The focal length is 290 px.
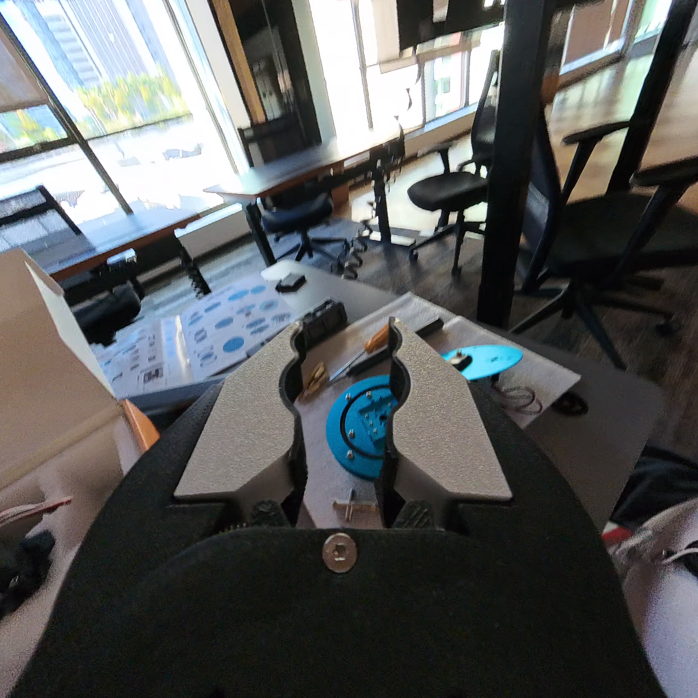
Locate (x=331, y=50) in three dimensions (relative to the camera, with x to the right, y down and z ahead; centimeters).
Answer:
(-20.6, -349.2, 342.8)

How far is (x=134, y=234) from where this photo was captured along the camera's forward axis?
1171 mm

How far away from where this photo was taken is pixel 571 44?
4.425m

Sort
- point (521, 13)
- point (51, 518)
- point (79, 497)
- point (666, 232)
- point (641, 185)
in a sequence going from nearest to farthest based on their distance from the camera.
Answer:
point (51, 518) < point (79, 497) < point (521, 13) < point (641, 185) < point (666, 232)

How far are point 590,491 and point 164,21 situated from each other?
407.5 centimetres

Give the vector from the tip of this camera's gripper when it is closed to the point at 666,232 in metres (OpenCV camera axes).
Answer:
(0.961, -0.339, 0.734)

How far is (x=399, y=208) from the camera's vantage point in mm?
3008

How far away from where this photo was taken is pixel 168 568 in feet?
0.159

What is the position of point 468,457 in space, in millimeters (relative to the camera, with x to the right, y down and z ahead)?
(29, 26, 70)

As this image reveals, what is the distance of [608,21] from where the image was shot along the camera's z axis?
14.076ft

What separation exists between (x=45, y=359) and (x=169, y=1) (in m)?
3.724

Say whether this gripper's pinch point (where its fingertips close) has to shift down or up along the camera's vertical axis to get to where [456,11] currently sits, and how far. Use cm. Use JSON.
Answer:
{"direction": "up", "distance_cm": 70.1}

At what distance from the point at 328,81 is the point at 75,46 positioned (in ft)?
8.035

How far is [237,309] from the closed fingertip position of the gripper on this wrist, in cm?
51.4

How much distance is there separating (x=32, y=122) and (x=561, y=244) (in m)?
3.635

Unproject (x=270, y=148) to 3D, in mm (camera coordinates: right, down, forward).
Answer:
(-575, -1465, 2140)

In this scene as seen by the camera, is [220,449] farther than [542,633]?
Yes

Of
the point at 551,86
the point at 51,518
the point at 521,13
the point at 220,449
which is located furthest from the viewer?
the point at 551,86

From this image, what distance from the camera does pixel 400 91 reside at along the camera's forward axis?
421.7cm

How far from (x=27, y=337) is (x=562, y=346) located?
1.581 m

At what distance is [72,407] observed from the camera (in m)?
0.334

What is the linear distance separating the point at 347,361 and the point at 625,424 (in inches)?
12.00

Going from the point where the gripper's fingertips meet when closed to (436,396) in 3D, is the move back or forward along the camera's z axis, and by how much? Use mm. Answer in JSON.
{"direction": "back", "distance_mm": 64}

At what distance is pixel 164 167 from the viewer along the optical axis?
286.6cm

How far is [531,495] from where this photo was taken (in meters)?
0.062

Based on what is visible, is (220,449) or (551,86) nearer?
(220,449)

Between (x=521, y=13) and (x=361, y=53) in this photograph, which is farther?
(x=361, y=53)
